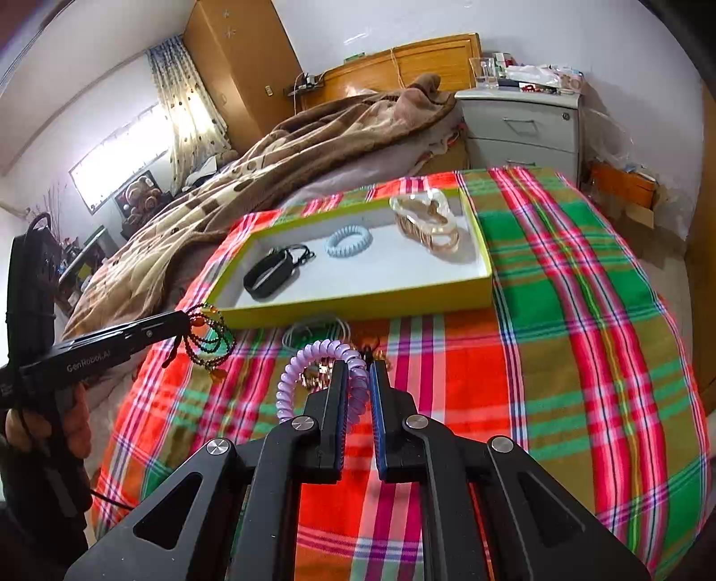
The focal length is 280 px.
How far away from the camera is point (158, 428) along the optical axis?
0.204 meters

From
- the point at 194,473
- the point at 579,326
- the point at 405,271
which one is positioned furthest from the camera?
the point at 405,271

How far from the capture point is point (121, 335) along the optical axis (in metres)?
0.125

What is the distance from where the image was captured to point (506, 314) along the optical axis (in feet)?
0.611

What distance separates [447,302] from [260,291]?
19.3 centimetres

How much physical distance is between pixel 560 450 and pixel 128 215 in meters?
2.681

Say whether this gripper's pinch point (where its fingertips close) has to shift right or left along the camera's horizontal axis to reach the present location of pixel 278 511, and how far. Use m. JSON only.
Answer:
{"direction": "left", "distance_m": 0.017}

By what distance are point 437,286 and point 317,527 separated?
17.6cm

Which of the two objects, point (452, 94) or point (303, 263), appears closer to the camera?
point (303, 263)

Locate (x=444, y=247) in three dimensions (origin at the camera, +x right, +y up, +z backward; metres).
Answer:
(0.082, 0.049, -0.244)

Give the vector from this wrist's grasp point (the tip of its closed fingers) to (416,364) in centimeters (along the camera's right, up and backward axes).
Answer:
(4.1, -0.8, -5.6)

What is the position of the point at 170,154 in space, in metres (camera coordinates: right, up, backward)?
(-1.648, 1.295, -1.774)

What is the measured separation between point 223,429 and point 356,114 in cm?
121.0

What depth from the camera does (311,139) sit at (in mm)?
982

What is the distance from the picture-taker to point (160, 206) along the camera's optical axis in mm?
1666

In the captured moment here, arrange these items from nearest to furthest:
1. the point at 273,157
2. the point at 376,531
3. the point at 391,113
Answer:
the point at 376,531 → the point at 391,113 → the point at 273,157

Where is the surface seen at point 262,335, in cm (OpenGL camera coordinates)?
(-9.1, -3.4, -25.6)

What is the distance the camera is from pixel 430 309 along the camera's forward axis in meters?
0.204

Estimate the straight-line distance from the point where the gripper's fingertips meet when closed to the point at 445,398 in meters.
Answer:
0.069

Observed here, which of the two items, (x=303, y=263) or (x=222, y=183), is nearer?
(x=303, y=263)

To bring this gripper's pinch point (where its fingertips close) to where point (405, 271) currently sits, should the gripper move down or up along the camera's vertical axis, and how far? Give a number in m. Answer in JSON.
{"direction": "up", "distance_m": 0.064}

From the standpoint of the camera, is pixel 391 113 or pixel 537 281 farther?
pixel 391 113

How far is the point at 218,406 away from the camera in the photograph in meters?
0.208

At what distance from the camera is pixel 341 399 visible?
0.091 meters

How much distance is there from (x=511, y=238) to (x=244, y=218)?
1.463 ft

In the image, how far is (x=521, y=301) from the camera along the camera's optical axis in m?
0.188

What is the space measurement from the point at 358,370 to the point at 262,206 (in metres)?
0.566
